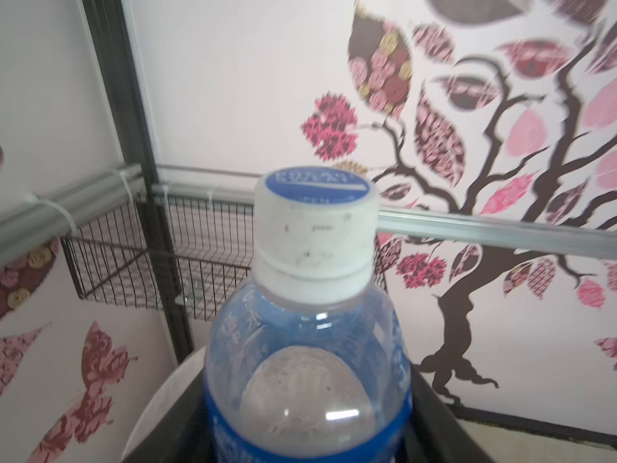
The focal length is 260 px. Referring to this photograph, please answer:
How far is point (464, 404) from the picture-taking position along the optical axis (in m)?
0.607

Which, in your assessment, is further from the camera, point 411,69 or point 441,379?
point 441,379

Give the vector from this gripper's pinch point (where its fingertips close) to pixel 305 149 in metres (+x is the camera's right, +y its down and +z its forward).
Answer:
(-0.002, -0.162, 0.289)

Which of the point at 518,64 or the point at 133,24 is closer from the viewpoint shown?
the point at 518,64

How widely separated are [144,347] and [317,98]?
1.730 ft

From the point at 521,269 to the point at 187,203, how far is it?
1.883 feet

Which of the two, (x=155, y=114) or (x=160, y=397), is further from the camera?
(x=155, y=114)

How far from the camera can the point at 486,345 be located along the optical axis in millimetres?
546

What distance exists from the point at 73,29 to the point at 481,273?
26.71 inches

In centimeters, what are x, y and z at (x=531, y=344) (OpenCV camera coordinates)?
(44.5, 21.0, 53.2)

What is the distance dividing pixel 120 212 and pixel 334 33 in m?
0.385

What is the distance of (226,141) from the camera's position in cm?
38.9

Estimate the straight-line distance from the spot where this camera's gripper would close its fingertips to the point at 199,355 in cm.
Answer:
27.7

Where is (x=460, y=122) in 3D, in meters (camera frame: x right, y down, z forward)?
(0.203, -0.137, 0.343)

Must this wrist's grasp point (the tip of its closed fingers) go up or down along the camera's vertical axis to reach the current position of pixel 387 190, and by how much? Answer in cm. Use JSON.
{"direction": "up", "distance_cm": 10.7}

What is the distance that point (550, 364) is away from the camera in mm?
548

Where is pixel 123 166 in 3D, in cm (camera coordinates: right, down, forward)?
(-27.4, -9.0, 37.3)

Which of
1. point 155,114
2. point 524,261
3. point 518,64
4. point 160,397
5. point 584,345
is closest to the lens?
point 160,397

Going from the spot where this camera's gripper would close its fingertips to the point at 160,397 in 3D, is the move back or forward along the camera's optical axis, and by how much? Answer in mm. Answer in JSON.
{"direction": "forward", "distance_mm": 184}

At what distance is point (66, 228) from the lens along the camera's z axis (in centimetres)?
28.5

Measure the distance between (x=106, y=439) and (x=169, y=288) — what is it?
9.44 inches

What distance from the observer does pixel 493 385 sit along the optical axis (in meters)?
0.591

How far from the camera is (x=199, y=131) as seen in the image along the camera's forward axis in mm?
386

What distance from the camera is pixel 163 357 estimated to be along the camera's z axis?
0.572 metres

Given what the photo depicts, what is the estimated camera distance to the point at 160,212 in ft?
1.460

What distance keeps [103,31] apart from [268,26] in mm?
208

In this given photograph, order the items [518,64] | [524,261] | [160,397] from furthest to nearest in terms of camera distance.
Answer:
[524,261] > [518,64] > [160,397]
